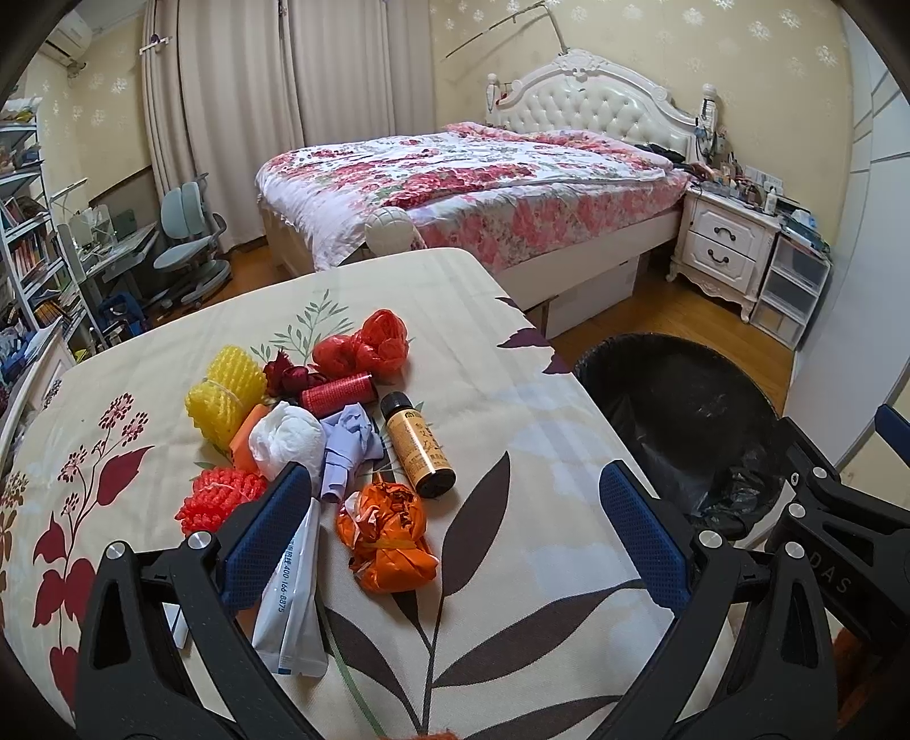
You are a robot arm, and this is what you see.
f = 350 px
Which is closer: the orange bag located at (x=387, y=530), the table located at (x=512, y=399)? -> orange bag
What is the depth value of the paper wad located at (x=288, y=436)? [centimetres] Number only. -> 17.6
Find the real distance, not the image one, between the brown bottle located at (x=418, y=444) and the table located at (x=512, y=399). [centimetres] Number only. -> 8.4
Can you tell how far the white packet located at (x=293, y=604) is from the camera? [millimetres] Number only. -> 115
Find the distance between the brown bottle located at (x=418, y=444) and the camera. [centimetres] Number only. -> 18.9
